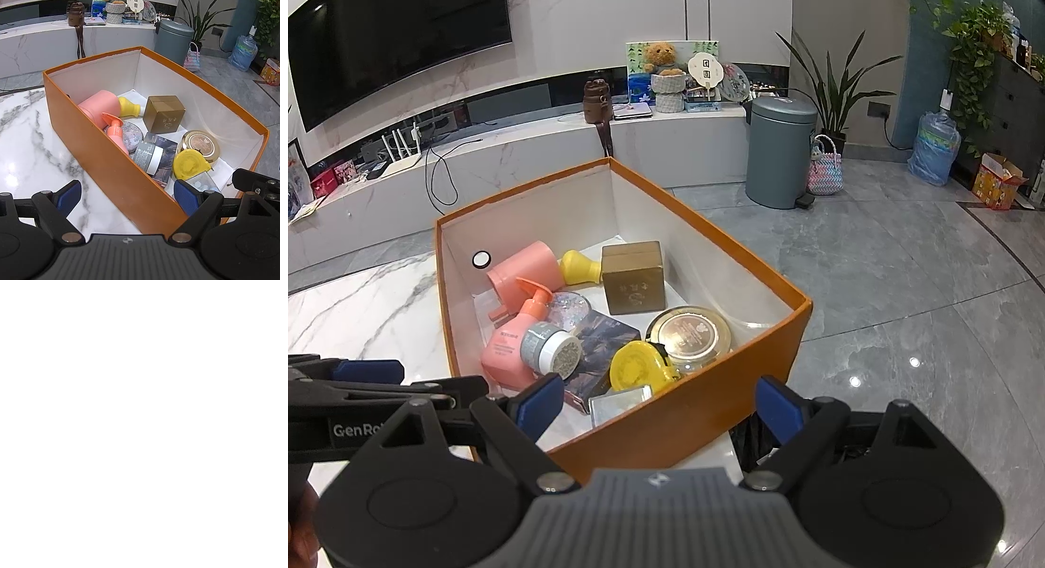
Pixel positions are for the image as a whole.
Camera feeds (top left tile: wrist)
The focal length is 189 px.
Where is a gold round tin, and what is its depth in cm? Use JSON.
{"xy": [201, 144], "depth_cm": 30.4}
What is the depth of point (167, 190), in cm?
26.5
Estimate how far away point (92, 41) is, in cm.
113.4
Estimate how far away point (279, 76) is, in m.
1.711
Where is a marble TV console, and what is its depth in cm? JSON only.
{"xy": [26, 43], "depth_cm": 96.7}
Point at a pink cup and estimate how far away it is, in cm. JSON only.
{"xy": [99, 106], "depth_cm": 29.4}
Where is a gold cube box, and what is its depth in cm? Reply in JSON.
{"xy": [164, 115], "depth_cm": 31.2}
